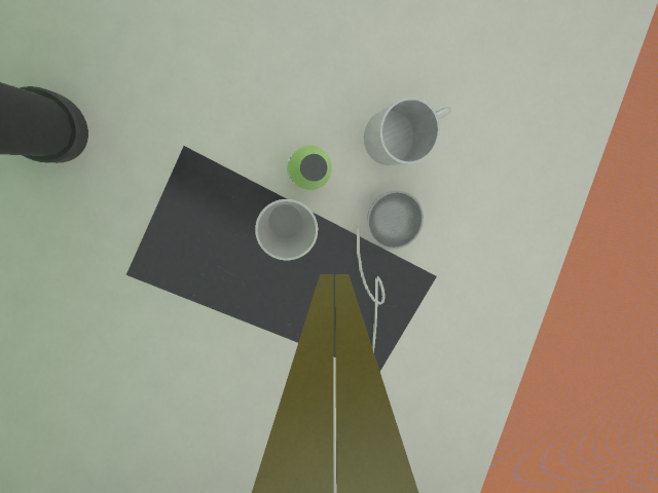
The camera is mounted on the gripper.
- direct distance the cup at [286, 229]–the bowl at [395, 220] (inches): 7.0
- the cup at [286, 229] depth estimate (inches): 19.0
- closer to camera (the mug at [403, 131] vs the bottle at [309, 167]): bottle
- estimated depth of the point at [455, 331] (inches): 23.0
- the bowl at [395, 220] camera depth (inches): 20.1
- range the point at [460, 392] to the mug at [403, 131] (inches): 20.0
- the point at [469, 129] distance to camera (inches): 19.7
